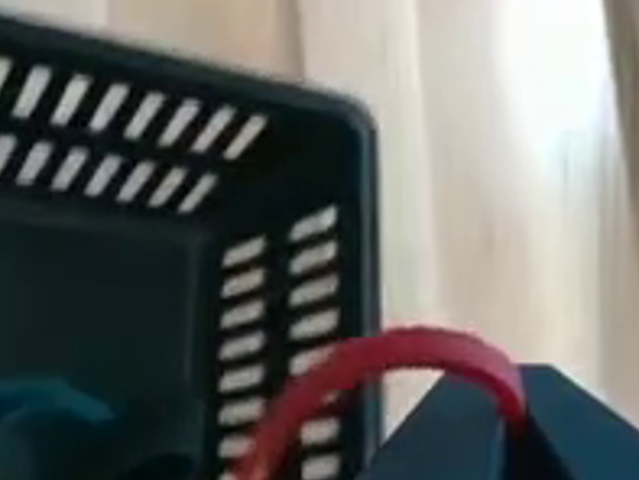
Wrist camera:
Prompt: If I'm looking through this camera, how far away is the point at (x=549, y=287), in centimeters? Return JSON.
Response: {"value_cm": 29.3}

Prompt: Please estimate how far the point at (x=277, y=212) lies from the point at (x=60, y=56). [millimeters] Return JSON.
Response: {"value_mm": 58}

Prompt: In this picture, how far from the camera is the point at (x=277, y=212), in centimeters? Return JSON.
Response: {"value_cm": 22.3}

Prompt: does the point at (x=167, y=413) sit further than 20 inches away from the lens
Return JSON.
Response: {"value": false}

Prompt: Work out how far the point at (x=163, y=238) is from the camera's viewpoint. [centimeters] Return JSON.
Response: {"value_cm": 23.7}

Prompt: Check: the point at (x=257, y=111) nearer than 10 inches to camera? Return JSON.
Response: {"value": true}

